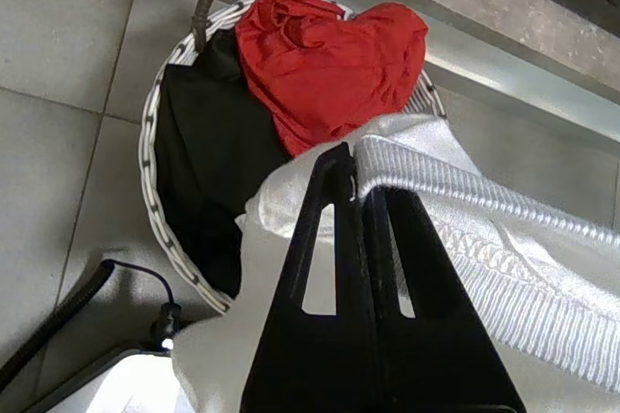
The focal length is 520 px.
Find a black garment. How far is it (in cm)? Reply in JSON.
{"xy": [220, 150], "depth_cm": 53.3}
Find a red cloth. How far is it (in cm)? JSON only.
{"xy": [330, 68], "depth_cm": 54.1}
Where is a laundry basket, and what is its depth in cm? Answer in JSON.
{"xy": [206, 24], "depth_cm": 53.2}
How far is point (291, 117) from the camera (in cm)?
54.7
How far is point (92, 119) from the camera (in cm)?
79.8
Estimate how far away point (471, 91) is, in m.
1.110
